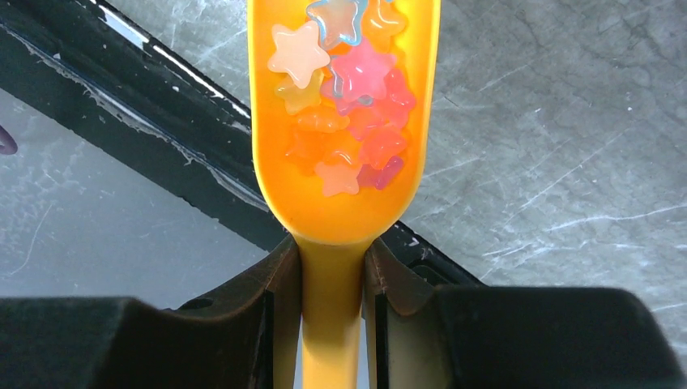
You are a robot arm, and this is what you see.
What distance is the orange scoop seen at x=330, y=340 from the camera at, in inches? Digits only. 5.2
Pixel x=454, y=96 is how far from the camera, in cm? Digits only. 23.8
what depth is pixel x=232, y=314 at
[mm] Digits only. 59
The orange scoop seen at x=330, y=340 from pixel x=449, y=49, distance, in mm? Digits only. 185
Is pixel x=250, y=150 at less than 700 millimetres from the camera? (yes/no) Yes
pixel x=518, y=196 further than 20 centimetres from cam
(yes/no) Yes
